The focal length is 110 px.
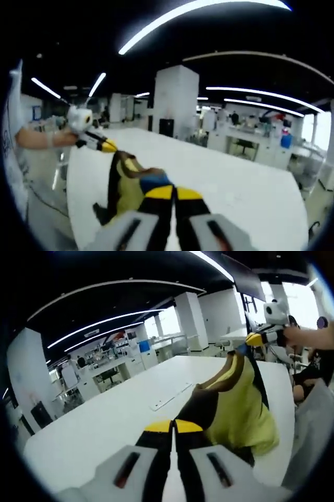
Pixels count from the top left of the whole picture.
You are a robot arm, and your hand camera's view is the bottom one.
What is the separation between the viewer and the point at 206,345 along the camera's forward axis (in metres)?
4.701

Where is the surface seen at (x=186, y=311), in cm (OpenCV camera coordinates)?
(63.1, -260.1, 409.4)

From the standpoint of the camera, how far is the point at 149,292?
322.9 cm

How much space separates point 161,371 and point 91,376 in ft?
5.621

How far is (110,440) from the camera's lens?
34.9cm

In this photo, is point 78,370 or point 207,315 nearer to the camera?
point 78,370

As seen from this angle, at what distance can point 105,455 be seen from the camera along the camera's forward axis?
10.73 inches

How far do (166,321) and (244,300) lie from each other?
5.899 meters

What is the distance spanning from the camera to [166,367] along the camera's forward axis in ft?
3.466

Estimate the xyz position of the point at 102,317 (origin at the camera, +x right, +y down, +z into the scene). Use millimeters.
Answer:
(-3047, -2469, 3685)

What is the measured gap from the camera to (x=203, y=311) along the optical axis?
4806 millimetres

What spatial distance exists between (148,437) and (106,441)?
0.442 m

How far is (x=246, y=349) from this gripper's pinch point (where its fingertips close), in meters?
0.234

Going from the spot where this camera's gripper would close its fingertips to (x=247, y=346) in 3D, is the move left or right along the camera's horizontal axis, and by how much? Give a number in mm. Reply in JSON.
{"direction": "right", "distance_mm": 194}

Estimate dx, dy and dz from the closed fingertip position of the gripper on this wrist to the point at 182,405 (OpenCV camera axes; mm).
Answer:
(50, 95, 366)

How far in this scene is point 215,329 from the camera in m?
4.783

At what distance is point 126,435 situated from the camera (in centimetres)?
37.5

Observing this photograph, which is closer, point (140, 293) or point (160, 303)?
point (140, 293)

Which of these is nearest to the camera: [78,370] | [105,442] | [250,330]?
[105,442]

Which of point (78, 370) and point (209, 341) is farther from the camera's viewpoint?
point (209, 341)

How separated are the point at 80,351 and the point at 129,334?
3175 millimetres

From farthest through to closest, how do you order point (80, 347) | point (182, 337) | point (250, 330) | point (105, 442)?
point (80, 347) → point (182, 337) → point (250, 330) → point (105, 442)

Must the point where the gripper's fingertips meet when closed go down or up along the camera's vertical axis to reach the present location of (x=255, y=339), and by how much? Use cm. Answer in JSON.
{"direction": "up", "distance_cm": 13.6}

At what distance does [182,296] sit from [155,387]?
469.1cm

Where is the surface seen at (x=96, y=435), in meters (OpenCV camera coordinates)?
(-0.368, 0.301, 0.375)

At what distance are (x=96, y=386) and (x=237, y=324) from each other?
5.519 m

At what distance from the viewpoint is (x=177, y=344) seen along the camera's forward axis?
2.882 metres
